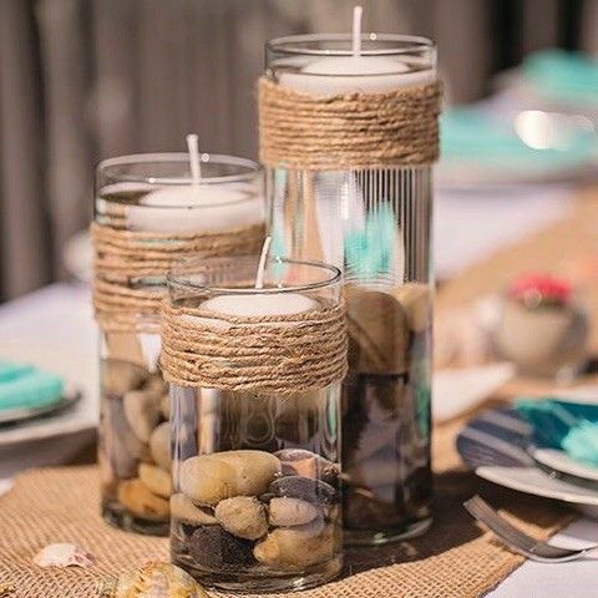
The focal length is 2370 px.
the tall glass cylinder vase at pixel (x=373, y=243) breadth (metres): 0.08
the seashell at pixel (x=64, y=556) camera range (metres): 1.20
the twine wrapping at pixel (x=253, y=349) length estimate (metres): 0.09
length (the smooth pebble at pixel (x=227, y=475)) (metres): 0.05
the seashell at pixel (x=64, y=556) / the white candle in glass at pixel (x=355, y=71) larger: white candle in glass
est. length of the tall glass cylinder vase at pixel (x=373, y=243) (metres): 0.26
